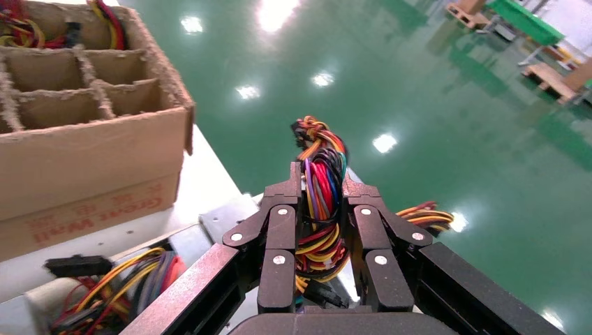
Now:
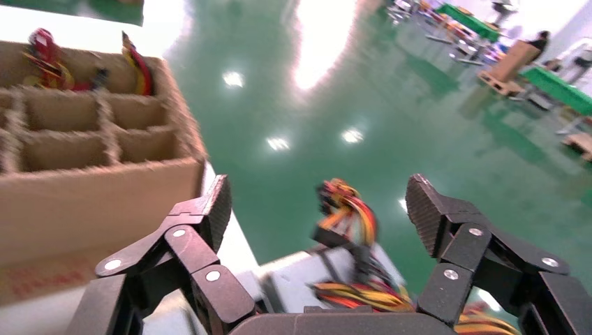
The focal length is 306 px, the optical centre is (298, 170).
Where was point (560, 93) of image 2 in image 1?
[524, 23]
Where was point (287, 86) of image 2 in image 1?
[252, 30]
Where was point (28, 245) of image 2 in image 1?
[44, 195]
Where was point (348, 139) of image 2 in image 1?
[319, 82]
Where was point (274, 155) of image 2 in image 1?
[246, 103]
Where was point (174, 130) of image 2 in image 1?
[158, 81]
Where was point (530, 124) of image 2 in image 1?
[494, 57]
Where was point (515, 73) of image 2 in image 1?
[482, 4]
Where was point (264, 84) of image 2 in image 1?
[229, 28]
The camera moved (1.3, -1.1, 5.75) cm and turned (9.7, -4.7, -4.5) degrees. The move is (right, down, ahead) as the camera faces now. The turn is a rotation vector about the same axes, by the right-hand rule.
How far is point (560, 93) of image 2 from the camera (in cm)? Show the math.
In image 1: (524, 23)
Lens distortion: small
Without the rotation = (524, 23) rotated by (-9.7, 4.7, 4.5) degrees = (559, 94)
Disparity in x = 559 − 560 = -1 px, too small to triangulate
Depth ≈ 438.7 cm
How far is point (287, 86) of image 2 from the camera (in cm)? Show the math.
In image 1: (252, 30)
Lens distortion: small
Without the rotation = (252, 30) rotated by (-9.7, 4.7, 4.5) degrees = (288, 87)
Disparity in x = 288 − 287 = 1 px, too small to triangulate
Depth ≈ 275.0 cm
